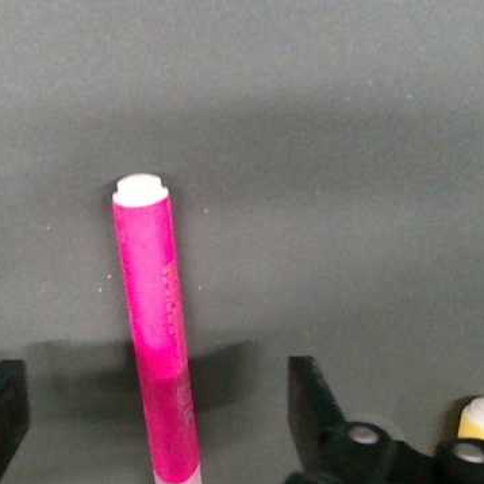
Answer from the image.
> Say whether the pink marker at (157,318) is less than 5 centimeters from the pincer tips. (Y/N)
Y
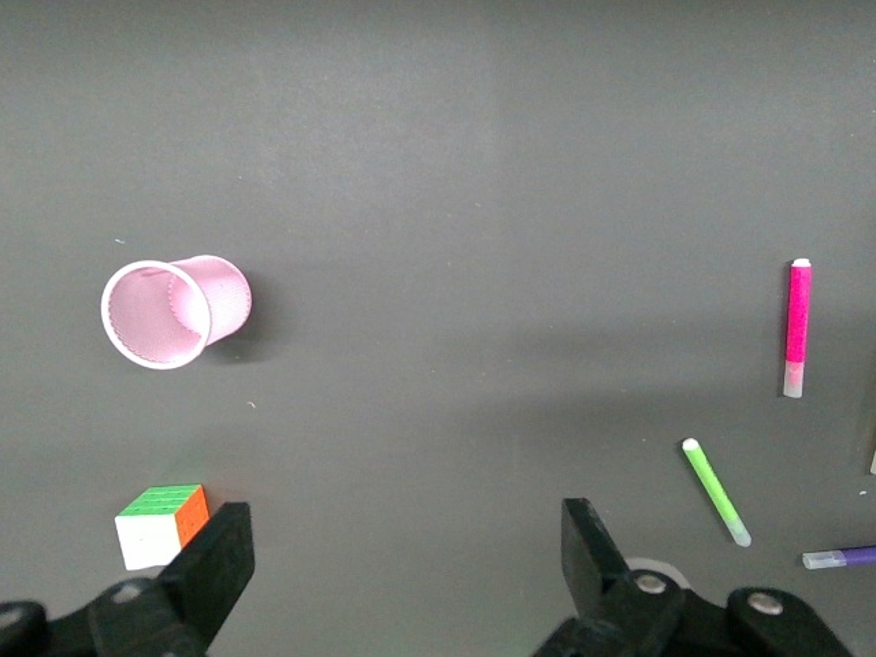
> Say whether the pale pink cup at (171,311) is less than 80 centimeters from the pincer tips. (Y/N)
Y
